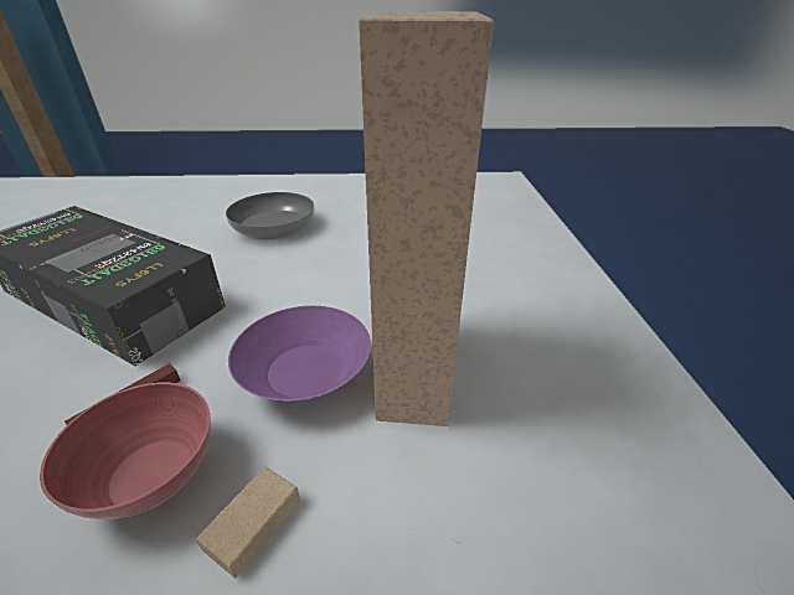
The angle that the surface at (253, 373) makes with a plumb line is 45 deg.
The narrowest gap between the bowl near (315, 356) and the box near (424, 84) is 0.01 m.
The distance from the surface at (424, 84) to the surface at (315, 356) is 0.24 m.
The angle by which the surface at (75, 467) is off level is 61 deg.
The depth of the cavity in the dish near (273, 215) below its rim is 0.02 m.
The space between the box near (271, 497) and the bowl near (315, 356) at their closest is 0.04 m.
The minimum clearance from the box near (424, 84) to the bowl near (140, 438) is 0.11 m.
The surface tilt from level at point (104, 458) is 51 deg.
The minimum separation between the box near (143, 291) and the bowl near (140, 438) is 0.07 m.
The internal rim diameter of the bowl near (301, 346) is 0.11 m.
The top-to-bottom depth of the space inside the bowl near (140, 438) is 0.04 m.
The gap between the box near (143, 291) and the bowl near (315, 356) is 0.08 m.
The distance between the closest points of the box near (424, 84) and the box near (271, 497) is 0.07 m.
